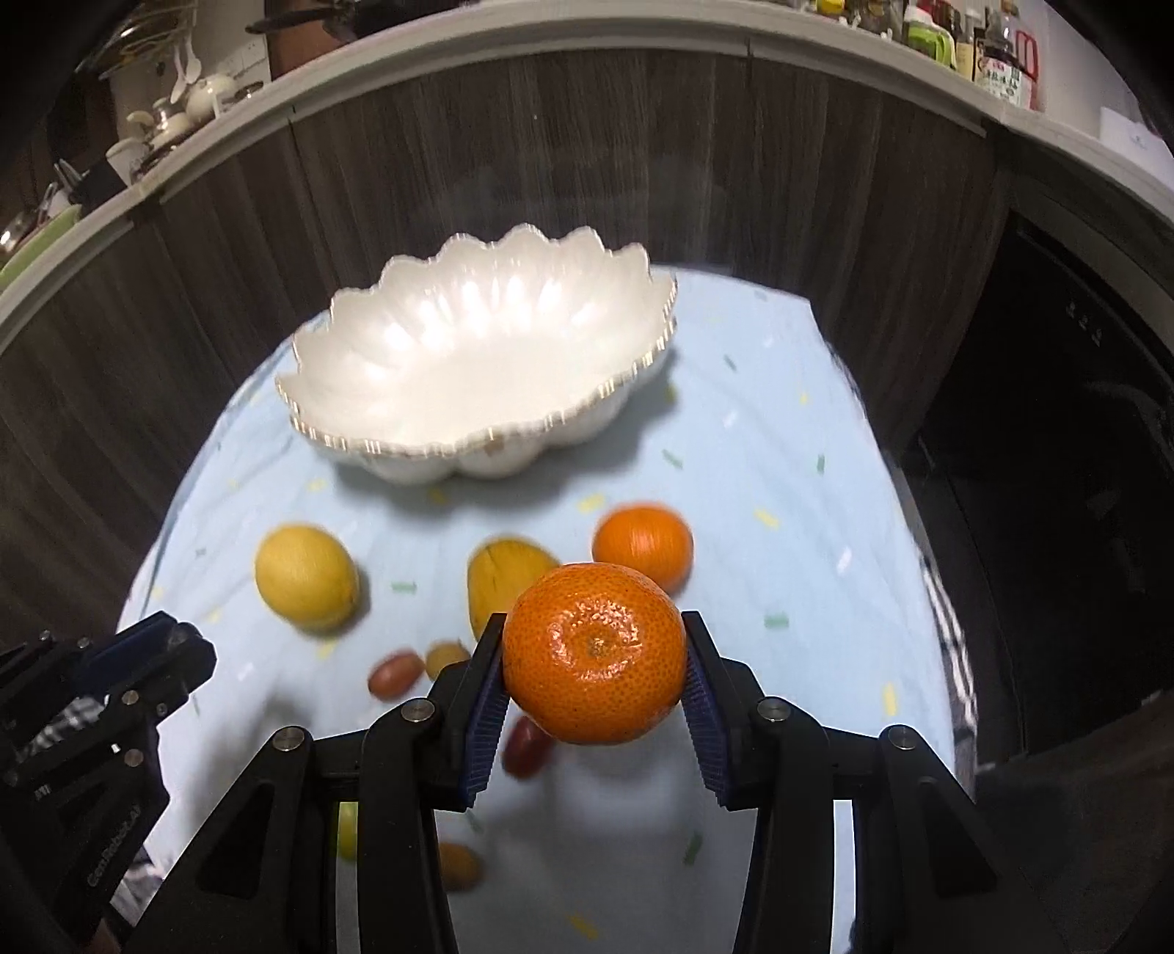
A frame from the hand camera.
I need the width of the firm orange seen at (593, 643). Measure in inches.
1.6 inches

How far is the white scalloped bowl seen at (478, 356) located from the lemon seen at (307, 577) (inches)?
8.9 inches

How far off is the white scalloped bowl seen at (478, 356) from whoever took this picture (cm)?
34.3 centimetres

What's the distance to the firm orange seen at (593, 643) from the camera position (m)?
0.094 metres

